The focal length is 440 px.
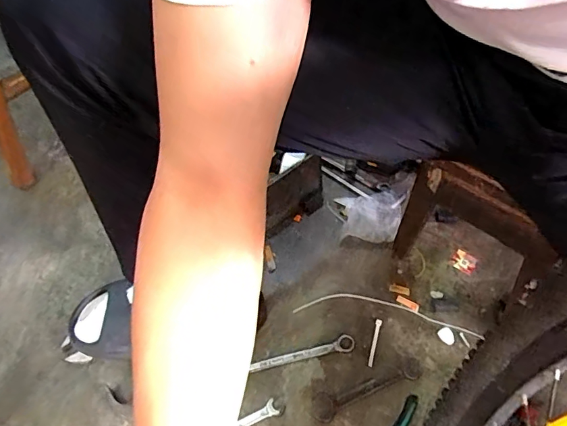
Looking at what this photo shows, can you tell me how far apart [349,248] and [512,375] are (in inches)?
16.08

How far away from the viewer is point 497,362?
394mm

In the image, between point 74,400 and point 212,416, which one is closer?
point 212,416

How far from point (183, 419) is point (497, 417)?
282 millimetres

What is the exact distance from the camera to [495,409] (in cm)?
38.9

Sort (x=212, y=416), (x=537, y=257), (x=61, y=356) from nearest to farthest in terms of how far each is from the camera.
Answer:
(x=212, y=416), (x=537, y=257), (x=61, y=356)

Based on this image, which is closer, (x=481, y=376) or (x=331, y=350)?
(x=481, y=376)

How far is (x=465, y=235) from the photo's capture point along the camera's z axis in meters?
0.747

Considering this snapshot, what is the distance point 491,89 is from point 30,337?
72.0 centimetres

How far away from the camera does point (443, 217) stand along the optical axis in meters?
0.766

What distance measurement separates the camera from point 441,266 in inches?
28.76

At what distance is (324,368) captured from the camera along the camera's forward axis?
2.093ft

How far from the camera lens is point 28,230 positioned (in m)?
0.822

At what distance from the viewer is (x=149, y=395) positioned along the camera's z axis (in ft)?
0.887

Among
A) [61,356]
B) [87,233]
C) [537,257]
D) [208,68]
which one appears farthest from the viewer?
[87,233]

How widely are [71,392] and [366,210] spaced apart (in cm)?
54.3

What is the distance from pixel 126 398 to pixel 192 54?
0.537 meters

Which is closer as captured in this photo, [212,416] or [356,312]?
[212,416]

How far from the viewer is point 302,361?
0.646 metres

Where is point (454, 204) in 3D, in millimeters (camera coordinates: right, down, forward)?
(226, -11, 579)

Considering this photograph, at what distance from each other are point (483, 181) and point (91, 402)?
0.600 metres

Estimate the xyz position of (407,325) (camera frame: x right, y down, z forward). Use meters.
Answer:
(0.190, 0.172, 0.672)

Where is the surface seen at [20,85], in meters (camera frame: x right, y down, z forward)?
(-0.494, -0.239, 0.825)
